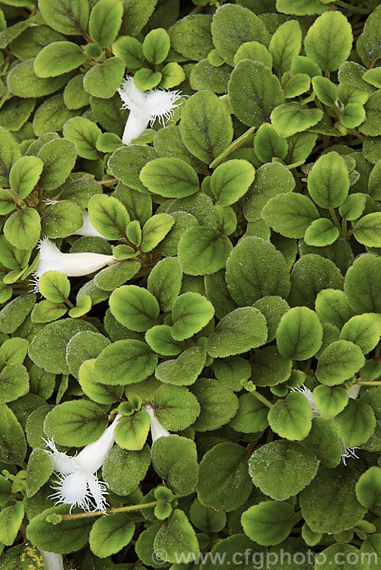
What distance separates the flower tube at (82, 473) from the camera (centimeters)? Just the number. 30.3
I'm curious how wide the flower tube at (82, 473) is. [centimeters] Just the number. 2.6
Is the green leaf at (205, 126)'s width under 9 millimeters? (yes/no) no
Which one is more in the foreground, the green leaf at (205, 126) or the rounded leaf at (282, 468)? rounded leaf
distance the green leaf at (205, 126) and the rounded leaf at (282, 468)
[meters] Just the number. 0.147
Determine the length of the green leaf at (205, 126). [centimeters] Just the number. 3.1
